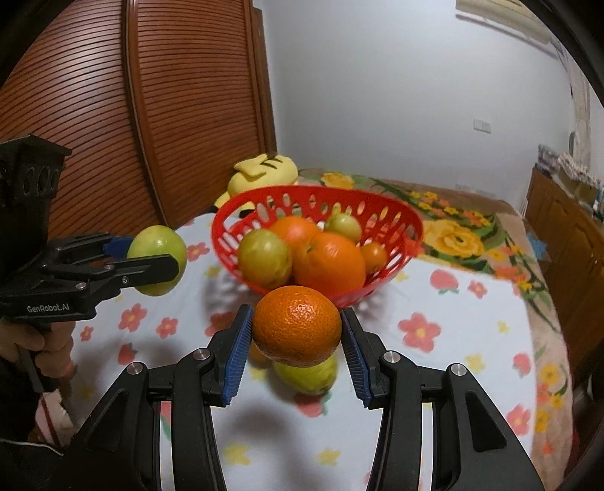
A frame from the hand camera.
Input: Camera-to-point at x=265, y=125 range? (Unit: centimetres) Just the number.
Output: 120.0
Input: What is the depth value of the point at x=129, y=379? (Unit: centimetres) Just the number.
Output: 5.5
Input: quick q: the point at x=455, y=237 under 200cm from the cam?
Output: yep
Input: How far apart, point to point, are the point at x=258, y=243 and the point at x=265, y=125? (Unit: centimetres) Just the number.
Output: 120.9
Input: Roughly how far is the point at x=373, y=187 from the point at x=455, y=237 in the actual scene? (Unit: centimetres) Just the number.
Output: 56.2
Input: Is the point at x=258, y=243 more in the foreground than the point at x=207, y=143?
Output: yep
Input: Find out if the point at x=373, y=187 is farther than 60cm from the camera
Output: yep
